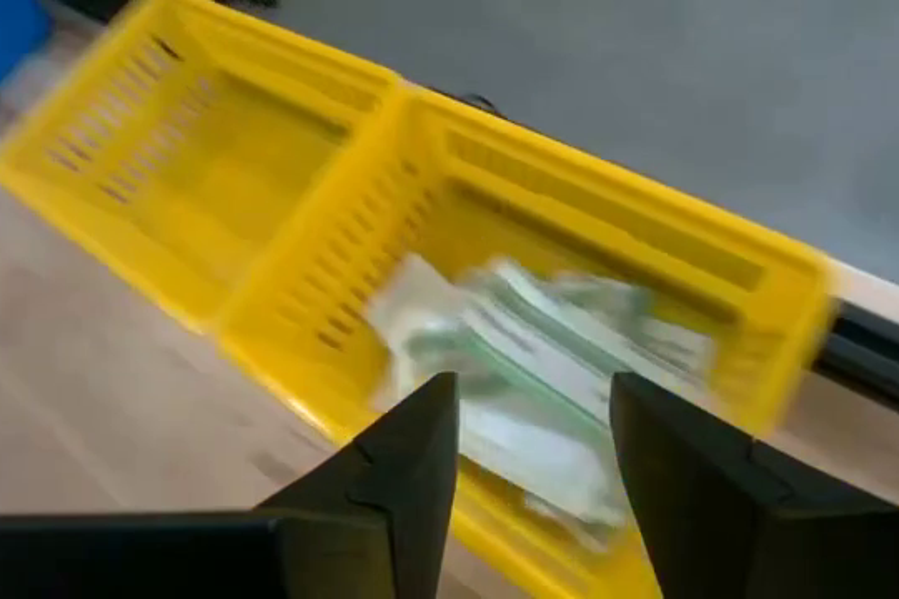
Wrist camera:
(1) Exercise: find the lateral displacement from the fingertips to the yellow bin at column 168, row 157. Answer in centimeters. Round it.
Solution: 18 cm to the left
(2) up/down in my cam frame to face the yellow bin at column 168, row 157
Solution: up
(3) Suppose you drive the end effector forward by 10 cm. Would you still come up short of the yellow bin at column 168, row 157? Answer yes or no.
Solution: yes
